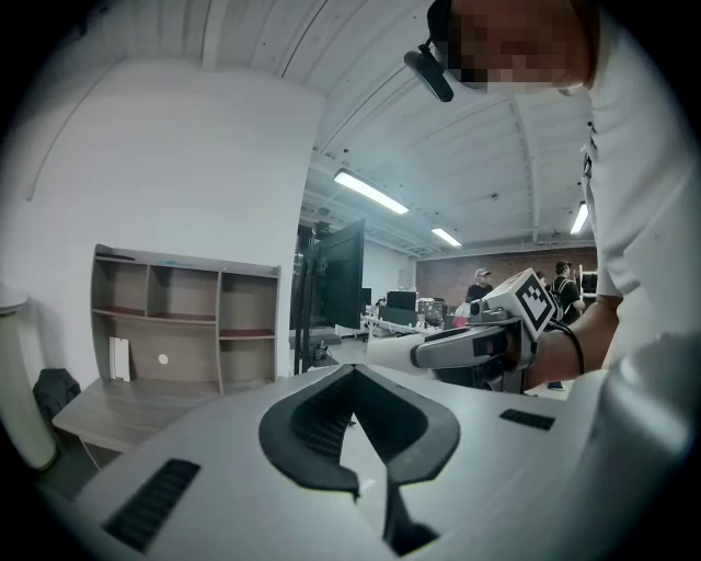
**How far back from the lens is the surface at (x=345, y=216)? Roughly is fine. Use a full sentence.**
Looking through the camera, the surface at (x=345, y=216) is about 331 cm away.

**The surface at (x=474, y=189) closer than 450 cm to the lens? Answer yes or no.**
Yes.

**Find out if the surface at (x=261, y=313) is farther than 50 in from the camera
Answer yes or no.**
No.

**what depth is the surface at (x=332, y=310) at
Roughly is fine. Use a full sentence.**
From where the picture was taken, the surface at (x=332, y=310) is about 123 cm away.

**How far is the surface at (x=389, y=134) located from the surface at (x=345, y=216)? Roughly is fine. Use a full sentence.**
The estimated distance from the surface at (x=345, y=216) to the surface at (x=389, y=134) is 197 cm.

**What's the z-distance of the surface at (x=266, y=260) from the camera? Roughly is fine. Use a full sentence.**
From the lens, the surface at (x=266, y=260) is about 81 cm away.

